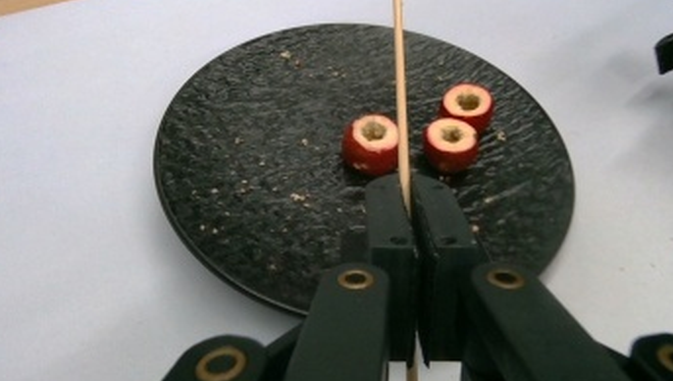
What depth does the camera see the spot at pixel [242, 246] at? (in cm) Round it. Leave out the unit. 18
Which lies at a shorter distance from the camera: the spot at pixel [360, 311] or the spot at pixel [566, 120]? spot at pixel [360, 311]
Which sits further from the lens, the spot at pixel [534, 189] or the spot at pixel [214, 24]? spot at pixel [214, 24]
distance from the spot at pixel [214, 24] to the spot at pixel [242, 246]? (in cm) Round it. Leave out the unit. 21
